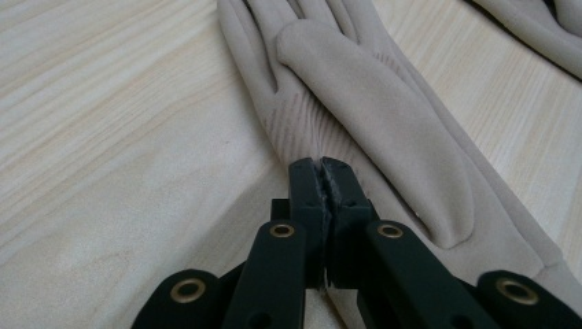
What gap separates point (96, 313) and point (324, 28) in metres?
0.137

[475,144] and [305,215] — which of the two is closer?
[305,215]

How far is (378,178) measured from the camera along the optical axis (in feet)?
0.355

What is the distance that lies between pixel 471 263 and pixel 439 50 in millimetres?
120

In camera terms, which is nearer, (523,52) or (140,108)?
(140,108)

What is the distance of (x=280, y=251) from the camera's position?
0.065m

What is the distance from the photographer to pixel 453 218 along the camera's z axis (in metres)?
0.100

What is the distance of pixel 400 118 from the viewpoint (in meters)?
0.110

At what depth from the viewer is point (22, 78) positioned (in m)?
0.120

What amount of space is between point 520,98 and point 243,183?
155 millimetres

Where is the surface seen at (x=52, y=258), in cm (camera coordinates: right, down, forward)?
(-7.9, 3.1, 9.8)

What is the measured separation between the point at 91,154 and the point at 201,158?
0.041 metres

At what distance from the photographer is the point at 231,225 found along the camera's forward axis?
0.364ft

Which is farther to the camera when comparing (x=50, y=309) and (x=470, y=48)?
(x=470, y=48)

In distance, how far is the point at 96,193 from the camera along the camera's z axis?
0.108m

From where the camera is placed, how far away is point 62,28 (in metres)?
0.131

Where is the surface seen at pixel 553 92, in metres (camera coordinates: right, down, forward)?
(0.146, -0.040, 0.165)

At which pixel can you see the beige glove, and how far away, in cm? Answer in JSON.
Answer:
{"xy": [371, 117], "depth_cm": 10.9}
